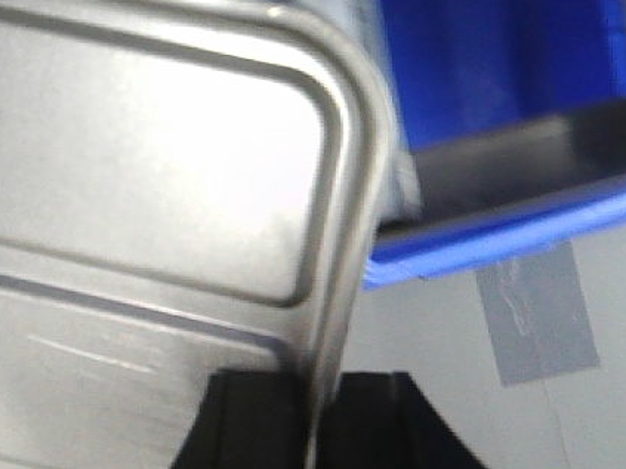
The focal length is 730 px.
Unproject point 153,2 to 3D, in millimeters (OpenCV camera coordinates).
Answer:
(-26, -37, 117)

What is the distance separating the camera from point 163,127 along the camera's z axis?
0.106 m

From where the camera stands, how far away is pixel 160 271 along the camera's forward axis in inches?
4.44

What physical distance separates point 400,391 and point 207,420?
27mm

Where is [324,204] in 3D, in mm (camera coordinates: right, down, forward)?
(2, -5, 116)

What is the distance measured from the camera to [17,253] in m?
0.114

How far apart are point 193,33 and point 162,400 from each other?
0.194 ft

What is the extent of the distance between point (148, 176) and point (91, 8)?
28 millimetres

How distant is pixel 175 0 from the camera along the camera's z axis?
0.116m

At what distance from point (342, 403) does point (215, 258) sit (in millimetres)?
29

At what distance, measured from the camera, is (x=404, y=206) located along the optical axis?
28.6 centimetres

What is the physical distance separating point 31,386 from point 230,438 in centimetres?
4.5

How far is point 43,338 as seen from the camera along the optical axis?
0.118 metres

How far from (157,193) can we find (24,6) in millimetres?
33

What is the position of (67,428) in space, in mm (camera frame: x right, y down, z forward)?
(-41, 33, 123)

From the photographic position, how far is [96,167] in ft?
0.357

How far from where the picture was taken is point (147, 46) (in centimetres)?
10.4

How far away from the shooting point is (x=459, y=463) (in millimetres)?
86
